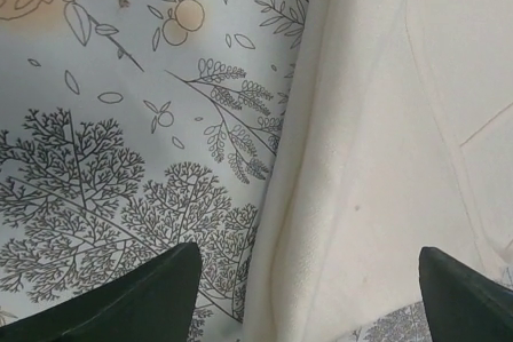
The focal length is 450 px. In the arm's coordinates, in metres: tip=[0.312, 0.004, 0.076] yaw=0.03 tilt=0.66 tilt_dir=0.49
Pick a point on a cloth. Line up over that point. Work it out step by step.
Cloth: pixel (431, 105)
Where the gripper would land: (230, 179)
Error right in the picture ~ 0.105 m
Error up in the picture ~ 0.013 m
Picture right, in the arm's axes = (cos(yaw), sin(yaw)) = (cos(0.03), sin(0.03)) = (1.000, 0.030)
Picture up, in the arm's axes = (-sin(yaw), cos(yaw)) = (-0.030, 1.000)
Move = error right * picture right + error up * picture up = 0.105 * (1.000, 0.030) + 0.013 * (-0.030, 1.000) = (0.105, 0.016) m
Target = tip + move = (0.312, 0.004) + (0.105, 0.016) = (0.417, 0.020) m
Distance to move = sqrt(0.105**2 + 0.016**2) = 0.106 m
Lined up before the move (within 0.02 m)? 0.106 >= 0.02, so no
